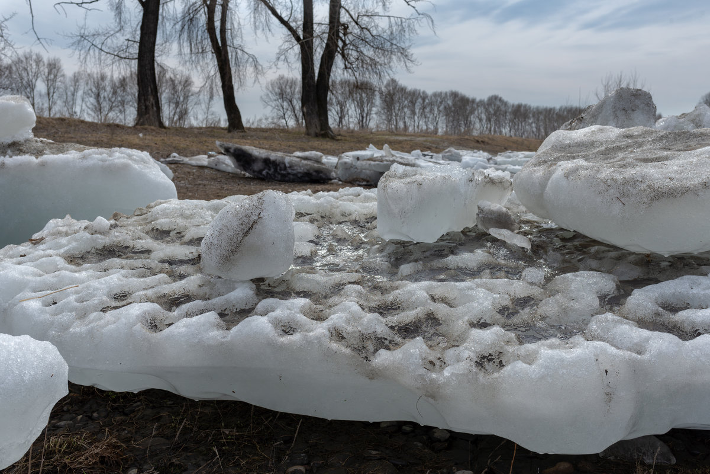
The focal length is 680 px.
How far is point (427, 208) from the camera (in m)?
1.870
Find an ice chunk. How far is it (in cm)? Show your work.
Location: (433, 200)
Opposite edges: (377, 212), (510, 183)
Size in pixels = sqrt((510 - 377)^2 + (212 - 183)^2) = 136 px
True size: about 38.1 cm
Depth = focal length * true size / size in pixels = 680 * 38.1 / 136 = 190.5 cm
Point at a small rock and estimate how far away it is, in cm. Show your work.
Location: (639, 451)
Opposite edges: (599, 452), (672, 453)
Size in pixels = sqrt((672 - 599)^2 + (453 - 452)^2) = 73 px
True size: about 15.4 cm
Depth = focal length * true size / size in pixels = 680 * 15.4 / 73 = 143.5 cm
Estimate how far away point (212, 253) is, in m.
1.716
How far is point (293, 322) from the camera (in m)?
1.556
